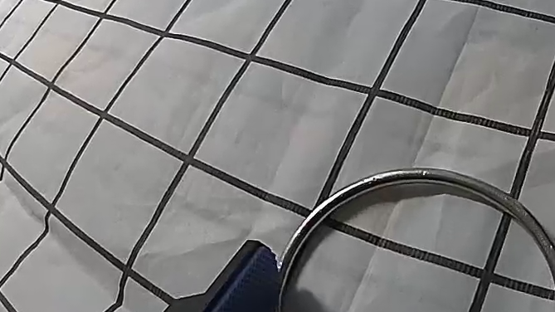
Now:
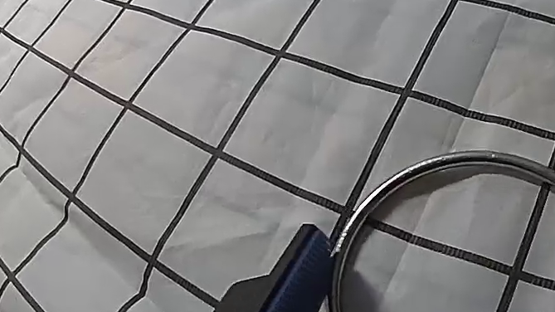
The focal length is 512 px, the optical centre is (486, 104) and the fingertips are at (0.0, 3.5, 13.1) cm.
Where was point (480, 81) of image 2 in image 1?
[450, 78]
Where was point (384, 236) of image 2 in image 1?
[351, 239]
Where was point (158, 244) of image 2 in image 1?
[132, 253]
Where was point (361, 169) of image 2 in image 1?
[328, 171]
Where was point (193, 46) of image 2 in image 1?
[167, 52]
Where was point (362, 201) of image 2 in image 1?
[315, 211]
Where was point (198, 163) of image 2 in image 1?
[171, 170]
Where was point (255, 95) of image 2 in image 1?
[226, 100]
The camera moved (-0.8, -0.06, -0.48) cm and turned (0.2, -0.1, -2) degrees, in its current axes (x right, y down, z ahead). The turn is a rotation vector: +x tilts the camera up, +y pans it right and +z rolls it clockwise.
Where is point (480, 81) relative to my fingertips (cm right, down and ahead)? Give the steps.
Match in image 1: (450, 78)
Lens distortion: small
With the camera's turn undone = (450, 78) rotated by (-0.2, 0.1, 2) degrees = (452, 79)
Disparity in x = 452 - 480 = -28 px
Pixels from centre = 452 - 486 = -34 px
Depth = (focal length * move right - pixels from centre * move ahead) / disparity = (512 * (-0.8) - (-34) * (-0.48)) / (-28) = (-409.6 - 16.32) / (-28) = -425.92 / (-28) = 15.2 cm
Right of the camera = (x - centre x) * depth / focal length = (480 - 486) * 15.2 / 512 = -0.2 cm
Down from the camera = (y - centre y) * depth / focal length = (81 - 104) * 15.2 / 512 = -0.7 cm
From the fingertips = (right, down, depth) - fingertips = (-0.2, -0.7, 15.2) - (0.0, 3.5, 13.1) = (-0.2, -4.2, 2.1) cm
If I closed now, would that point be between the fingertips? no
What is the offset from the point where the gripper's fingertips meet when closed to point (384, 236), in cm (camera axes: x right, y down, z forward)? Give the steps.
Match in image 1: (351, 239)
Lens distortion: too large to triangulate
Depth: about 12.4 cm
Right of the camera: about -2.6 cm
Down from the camera: about 3.3 cm
From the fingertips = (right, down, depth) - fingertips = (-2.6, 3.3, 12.4) - (0.0, 3.5, 13.1) = (-2.6, -0.2, -0.7) cm
If I closed now, would that point be between the fingertips? maybe
